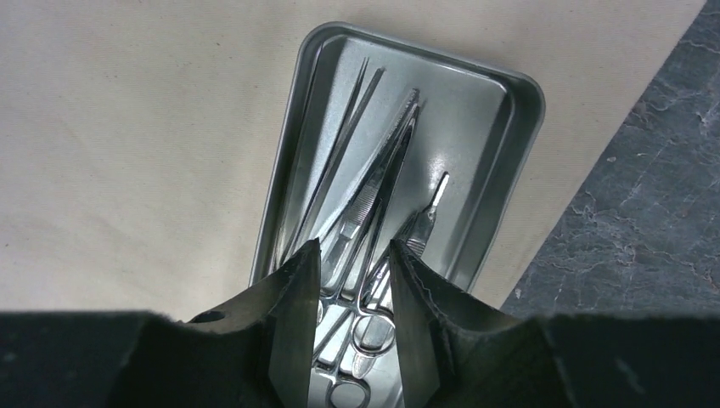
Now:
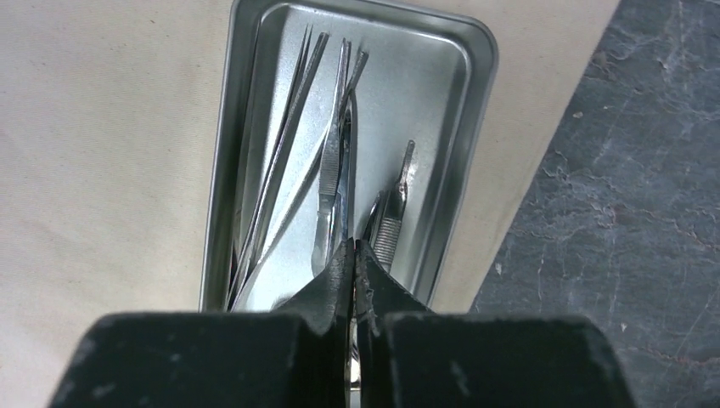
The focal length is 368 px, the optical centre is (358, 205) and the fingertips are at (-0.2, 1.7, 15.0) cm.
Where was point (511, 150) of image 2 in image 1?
[544, 188]
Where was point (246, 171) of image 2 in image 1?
[293, 187]
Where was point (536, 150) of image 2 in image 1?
[567, 189]
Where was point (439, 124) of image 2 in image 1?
[477, 158]
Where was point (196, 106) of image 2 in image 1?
[251, 124]
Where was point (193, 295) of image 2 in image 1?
[233, 291]
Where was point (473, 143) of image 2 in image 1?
[513, 184]
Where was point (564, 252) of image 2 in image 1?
[581, 283]
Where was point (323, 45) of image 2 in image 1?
[378, 79]
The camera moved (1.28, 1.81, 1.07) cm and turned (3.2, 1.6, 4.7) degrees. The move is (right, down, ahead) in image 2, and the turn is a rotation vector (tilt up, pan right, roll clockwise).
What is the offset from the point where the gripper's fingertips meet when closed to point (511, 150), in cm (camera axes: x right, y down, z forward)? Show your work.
Match in image 1: (544, 188)
Lens distortion: small
Corrected for the turn = (544, 188) rotated by (-3.2, -1.6, -4.7) degrees = (530, 194)
Parallax in y = 194 - 150 = 44 px
Pixels from centre = 194 - 205 = -11 px
Depth = (focal length * move down - pixels from centre * move ahead) / parallax = (368 * 1.81 - (-11) * 1.07) / 44 = (666.08 - (-11.77)) / 44 = 677.85 / 44 = 15.4 cm
Right of the camera = (x - centre x) * depth / focal length = (511 - 358) * 15.4 / 368 = 6.4 cm
Down from the camera = (y - centre y) * depth / focal length = (150 - 205) * 15.4 / 368 = -2.3 cm
From the fingertips = (right, down, depth) - fingertips = (6.4, -2.3, 15.4) - (-0.2, 1.7, 15.0) = (6.6, -4.0, 0.4) cm
Would closing now pinch that exact spot? no
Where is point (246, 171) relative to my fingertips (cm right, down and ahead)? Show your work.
Match in image 1: (293, 187)
Lens distortion: small
Corrected for the turn = (293, 187) rotated by (-3.2, -1.6, -4.7) degrees = (282, 213)
Parallax in y = 213 - 171 = 42 px
Pixels from centre = 213 - 205 = 8 px
Depth = (focal length * move down - pixels from centre * move ahead) / parallax = (368 * 1.81 - 8 * 1.07) / 42 = (666.08 - 8.56) / 42 = 657.52 / 42 = 15.7 cm
Right of the camera = (x - centre x) * depth / focal length = (246 - 358) * 15.7 / 368 = -4.8 cm
Down from the camera = (y - centre y) * depth / focal length = (171 - 205) * 15.7 / 368 = -1.5 cm
From the fingertips = (right, down, depth) - fingertips = (-4.8, -1.5, 15.7) - (-0.2, 1.7, 15.0) = (-4.6, -3.2, 0.7) cm
Would closing now pinch that exact spot? no
